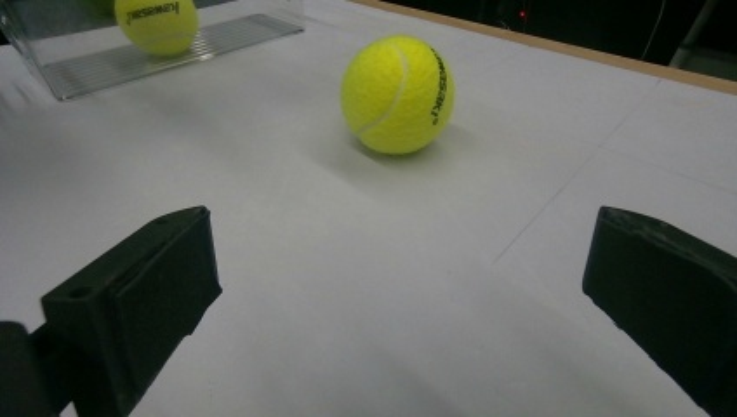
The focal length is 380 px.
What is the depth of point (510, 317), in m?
0.150
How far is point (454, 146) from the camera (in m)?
0.243
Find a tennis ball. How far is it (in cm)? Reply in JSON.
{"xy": [397, 89], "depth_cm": 19.1}
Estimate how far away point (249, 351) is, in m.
0.139
